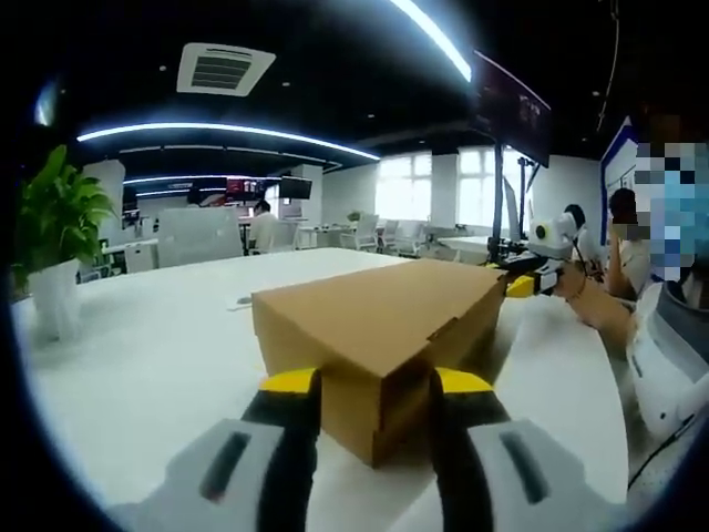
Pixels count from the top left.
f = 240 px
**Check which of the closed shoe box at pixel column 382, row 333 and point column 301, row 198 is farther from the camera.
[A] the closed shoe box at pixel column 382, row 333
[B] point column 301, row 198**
B

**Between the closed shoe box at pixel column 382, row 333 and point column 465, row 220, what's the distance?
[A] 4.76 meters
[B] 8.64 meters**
A

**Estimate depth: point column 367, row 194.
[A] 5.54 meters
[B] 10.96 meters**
A

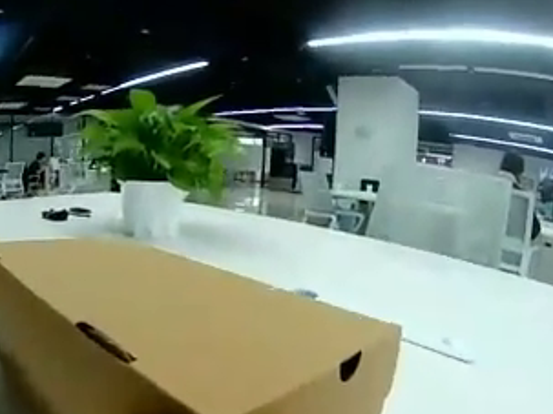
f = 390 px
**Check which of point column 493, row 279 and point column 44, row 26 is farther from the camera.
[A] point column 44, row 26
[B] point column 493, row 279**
A

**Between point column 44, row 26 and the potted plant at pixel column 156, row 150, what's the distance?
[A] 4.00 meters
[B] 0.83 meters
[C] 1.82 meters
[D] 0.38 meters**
A

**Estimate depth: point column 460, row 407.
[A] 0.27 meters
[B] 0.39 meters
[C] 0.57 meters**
A

